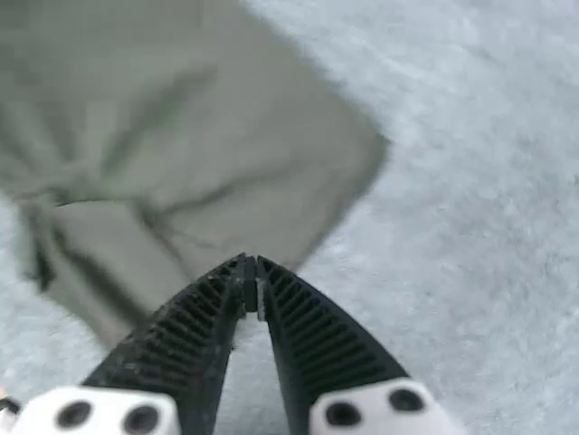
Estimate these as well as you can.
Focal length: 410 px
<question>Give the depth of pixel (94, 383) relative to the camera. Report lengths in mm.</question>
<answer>80</answer>
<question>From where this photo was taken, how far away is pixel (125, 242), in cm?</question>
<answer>23.9</answer>
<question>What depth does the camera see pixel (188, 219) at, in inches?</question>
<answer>9.4</answer>
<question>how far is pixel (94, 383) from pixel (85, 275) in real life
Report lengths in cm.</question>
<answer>18.0</answer>
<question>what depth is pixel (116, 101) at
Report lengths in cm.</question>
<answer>21.7</answer>
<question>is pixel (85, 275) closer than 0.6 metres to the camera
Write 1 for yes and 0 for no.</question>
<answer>1</answer>
